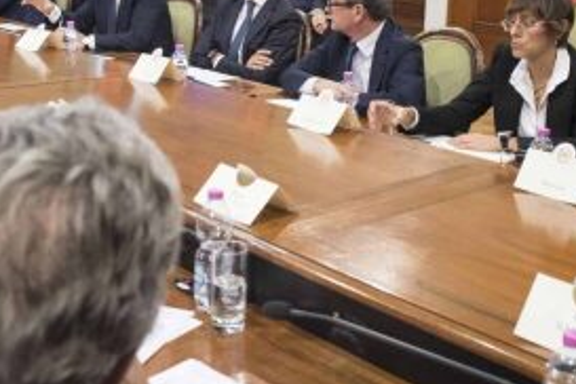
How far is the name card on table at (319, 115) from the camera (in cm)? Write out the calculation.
Edge pixels: (291, 107), (361, 125)
Actual size ≈ 20.2 cm
Size in the image = √((361 - 291)² + (125 - 107)²) = 72 px
Focal length ≈ 990 px
Depth = focal length · actual size / size in the image = 990 · 20.2 / 72 = 277.8 cm
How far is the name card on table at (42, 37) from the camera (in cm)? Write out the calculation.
Edge pixels: (15, 42), (63, 36)
Actual size ≈ 20.1 cm
Size in the image = √((63 - 15)² + (42 - 36)²) = 48 px
Depth = focal length · actual size / size in the image = 990 · 20.1 / 48 = 414.6 cm
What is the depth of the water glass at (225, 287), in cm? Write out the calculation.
Edge pixels: (231, 238), (227, 335)
Actual size ≈ 16.8 cm
Size in the image = √((231 - 227)² + (335 - 238)²) = 97 px
Depth = focal length · actual size / size in the image = 990 · 16.8 / 97 = 171.5 cm
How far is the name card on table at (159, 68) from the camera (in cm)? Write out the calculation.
Edge pixels: (129, 79), (179, 68)
Actual size ≈ 17.7 cm
Size in the image = √((179 - 129)² + (79 - 68)²) = 51 px
Depth = focal length · actual size / size in the image = 990 · 17.7 / 51 = 343.6 cm
